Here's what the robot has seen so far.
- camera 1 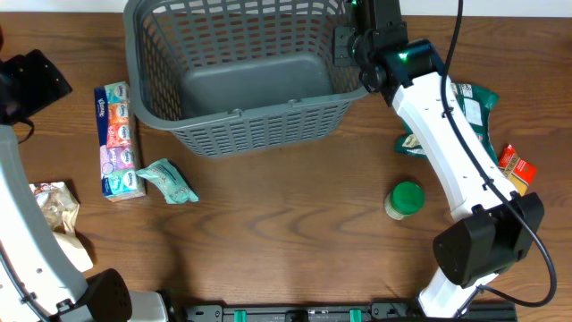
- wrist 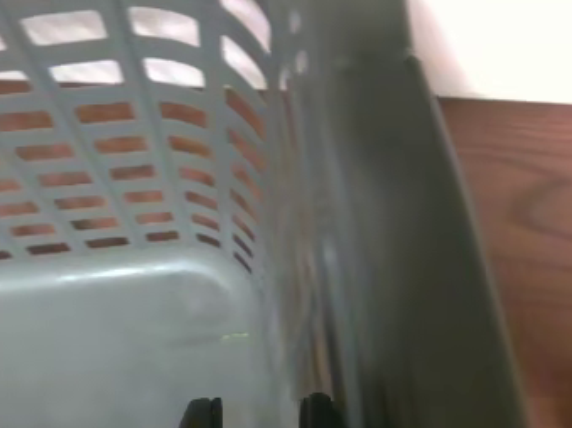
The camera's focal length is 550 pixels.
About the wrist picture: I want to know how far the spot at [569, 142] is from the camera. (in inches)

About 16.2 inches

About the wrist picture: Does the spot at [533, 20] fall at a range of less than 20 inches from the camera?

Yes

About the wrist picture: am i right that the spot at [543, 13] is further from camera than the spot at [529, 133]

No

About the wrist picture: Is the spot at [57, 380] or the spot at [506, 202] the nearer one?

The spot at [57, 380]

